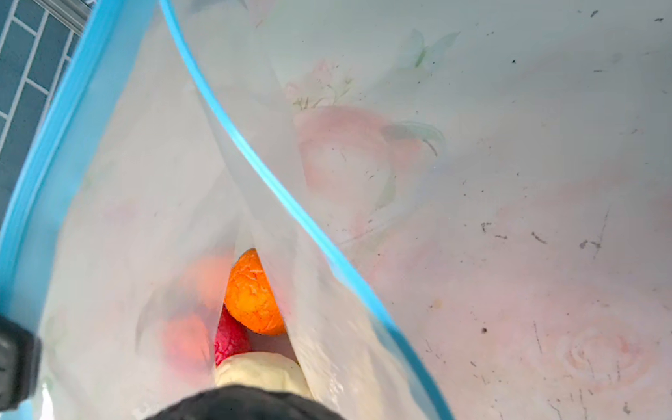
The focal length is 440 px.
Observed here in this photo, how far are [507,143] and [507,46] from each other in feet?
0.231

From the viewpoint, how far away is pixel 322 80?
16.87 inches

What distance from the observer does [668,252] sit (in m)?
0.257

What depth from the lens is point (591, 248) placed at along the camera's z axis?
274 mm

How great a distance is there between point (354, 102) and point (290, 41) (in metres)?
0.119

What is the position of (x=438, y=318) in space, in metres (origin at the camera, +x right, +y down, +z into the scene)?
(0.065, 0.068, 0.295)

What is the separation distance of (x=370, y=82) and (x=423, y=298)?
18.2 centimetres

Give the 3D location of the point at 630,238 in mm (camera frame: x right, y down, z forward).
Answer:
(154, 17, 267)

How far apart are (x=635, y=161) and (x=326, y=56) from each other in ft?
0.842

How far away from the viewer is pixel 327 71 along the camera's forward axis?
431 mm

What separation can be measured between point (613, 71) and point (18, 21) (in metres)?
0.722

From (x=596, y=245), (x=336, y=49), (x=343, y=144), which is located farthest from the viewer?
(x=336, y=49)

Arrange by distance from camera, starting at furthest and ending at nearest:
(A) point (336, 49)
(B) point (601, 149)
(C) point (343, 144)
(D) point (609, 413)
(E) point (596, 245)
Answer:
(A) point (336, 49) > (C) point (343, 144) > (B) point (601, 149) > (E) point (596, 245) > (D) point (609, 413)

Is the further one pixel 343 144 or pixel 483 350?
pixel 343 144

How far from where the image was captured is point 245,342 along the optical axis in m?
0.333

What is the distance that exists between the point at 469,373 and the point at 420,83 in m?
0.208

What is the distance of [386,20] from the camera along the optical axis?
0.417 metres

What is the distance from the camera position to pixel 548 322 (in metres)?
0.267

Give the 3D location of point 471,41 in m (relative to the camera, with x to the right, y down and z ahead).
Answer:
(0.094, -0.109, 0.367)

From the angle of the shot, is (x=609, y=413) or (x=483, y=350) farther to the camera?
(x=483, y=350)

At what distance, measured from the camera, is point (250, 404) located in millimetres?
69

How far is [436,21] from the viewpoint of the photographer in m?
0.390

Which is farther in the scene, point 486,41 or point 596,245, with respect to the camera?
point 486,41
